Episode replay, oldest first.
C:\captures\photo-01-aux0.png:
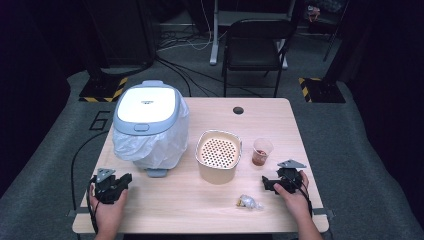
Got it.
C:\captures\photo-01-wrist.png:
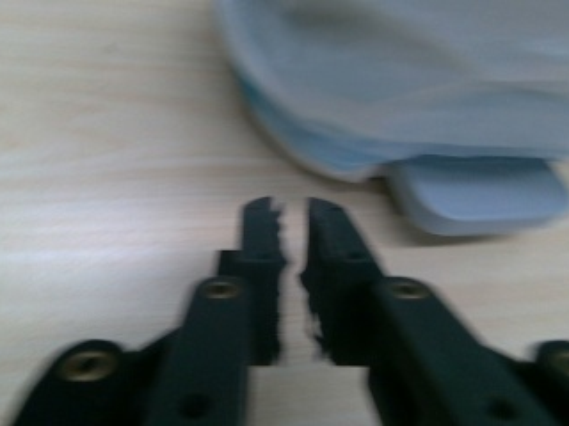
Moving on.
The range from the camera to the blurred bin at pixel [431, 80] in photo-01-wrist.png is 11.4 centimetres.
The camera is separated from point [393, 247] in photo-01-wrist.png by 16.8 centimetres.
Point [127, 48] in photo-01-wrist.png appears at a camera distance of 20.4 centimetres.
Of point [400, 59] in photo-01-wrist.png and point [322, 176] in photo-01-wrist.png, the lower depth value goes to point [400, 59] in photo-01-wrist.png.
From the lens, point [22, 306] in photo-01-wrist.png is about 12.0 centimetres away.
